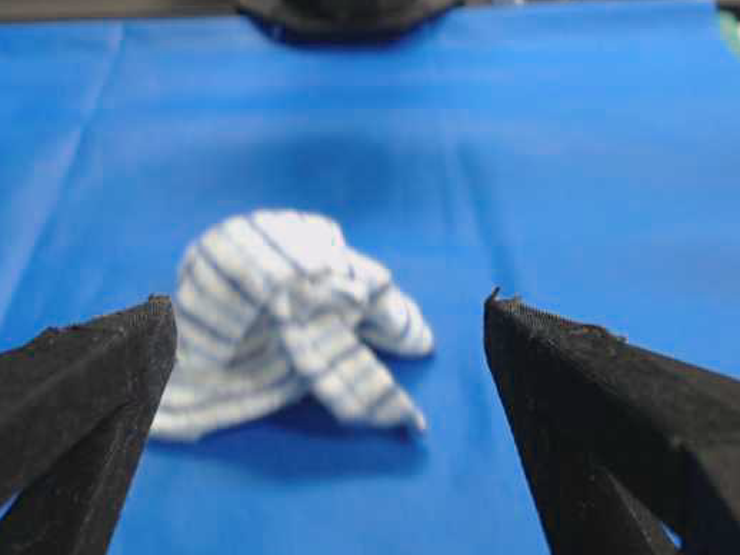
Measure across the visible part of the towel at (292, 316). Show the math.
True size ≈ 9.9 cm
Endpoints: (292, 210), (292, 402)
Size in the image = 402 - 210 = 192 px
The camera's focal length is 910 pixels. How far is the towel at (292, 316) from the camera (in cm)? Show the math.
Distance from the camera = focal length · true size / size in the image = 910 · 9.9 / 192 = 46.9 cm
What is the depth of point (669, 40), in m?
0.747
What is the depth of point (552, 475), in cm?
13.5
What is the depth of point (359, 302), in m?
0.445
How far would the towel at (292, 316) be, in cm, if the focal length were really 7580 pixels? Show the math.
Distance from the camera = focal length · true size / size in the image = 7580 · 9.9 / 192 = 390.8 cm
